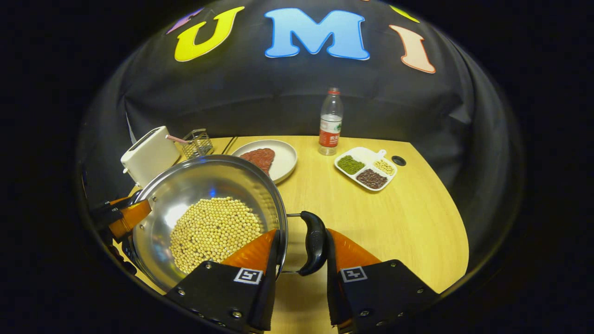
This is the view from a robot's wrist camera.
Is the pot located at [204, 181] less than 90 millimetres out from the lens?

no

What is the distance between the camera and the spot at [378, 254], in millimetres? A rough figure will do. Just the number.

197

farther from camera: the spot at [279, 132] or the wooden table located at [394, 218]?

spot at [279, 132]

camera to the spot at [241, 204] distance pls
Answer in millimetres. A rough figure will do. Just the number.

219

Find the distance between the spot at [414, 170] and the camera. Answer in millimetres. A rough figure will do. Just the number.

367

Distance from camera to the spot at [283, 157]: does it exceed 300 millimetres?

yes

